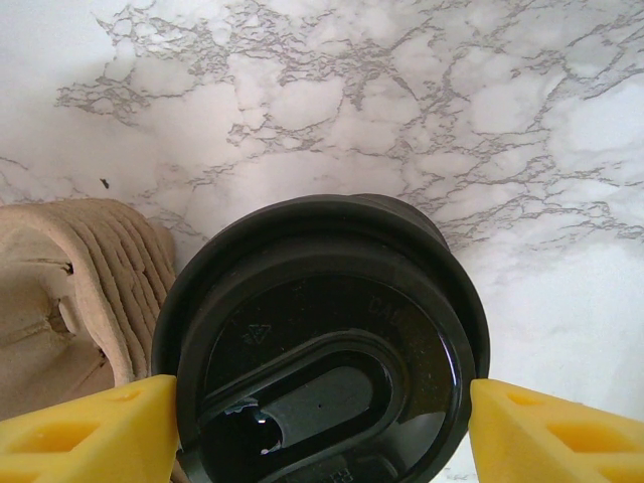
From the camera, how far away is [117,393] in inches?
3.15

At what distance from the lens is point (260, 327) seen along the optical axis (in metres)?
0.09

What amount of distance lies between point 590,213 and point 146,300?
0.20 m

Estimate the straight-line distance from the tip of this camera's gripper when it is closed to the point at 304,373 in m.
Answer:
0.007

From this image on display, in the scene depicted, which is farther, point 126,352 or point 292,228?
point 126,352

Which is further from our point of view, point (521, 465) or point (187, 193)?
point (187, 193)

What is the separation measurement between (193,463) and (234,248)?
53 mm

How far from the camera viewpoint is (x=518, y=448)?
6.8cm

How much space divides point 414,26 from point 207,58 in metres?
0.11

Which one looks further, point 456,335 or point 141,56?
point 141,56

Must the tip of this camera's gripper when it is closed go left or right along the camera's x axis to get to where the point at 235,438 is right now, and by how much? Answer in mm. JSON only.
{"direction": "left", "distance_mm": 22}

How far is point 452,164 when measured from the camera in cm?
18.9

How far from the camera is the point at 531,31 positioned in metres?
0.17

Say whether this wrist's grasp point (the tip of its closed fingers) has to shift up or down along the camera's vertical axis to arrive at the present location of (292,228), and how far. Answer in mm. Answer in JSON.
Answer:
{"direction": "up", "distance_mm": 40}

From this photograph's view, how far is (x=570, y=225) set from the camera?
181 millimetres

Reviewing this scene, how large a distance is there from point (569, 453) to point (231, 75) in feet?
0.69

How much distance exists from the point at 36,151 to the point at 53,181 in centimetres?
2.2

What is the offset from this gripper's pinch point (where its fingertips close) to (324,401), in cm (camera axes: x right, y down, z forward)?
(0.0, 0.2, 0.3)

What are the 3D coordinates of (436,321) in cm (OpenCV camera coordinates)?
(2.7, 1.8, 9.3)

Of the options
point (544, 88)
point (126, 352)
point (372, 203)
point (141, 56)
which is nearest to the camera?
point (372, 203)

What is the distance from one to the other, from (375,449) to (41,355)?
0.19 metres

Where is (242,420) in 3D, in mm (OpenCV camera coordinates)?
(-20, 43, 97)

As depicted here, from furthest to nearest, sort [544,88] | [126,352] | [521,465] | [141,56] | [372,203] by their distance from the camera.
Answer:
[141,56] → [544,88] → [126,352] → [372,203] → [521,465]

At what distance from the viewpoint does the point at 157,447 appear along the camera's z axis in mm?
80

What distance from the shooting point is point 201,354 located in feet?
0.29

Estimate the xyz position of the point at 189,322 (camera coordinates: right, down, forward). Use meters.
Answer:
(-0.035, 0.021, 0.105)

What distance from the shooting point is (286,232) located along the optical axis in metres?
0.11
